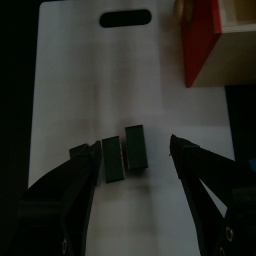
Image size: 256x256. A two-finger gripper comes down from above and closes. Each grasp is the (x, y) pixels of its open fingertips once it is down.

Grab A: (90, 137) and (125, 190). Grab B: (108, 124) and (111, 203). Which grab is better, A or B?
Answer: B

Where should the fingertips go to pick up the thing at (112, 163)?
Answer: [[112, 134], [115, 189]]

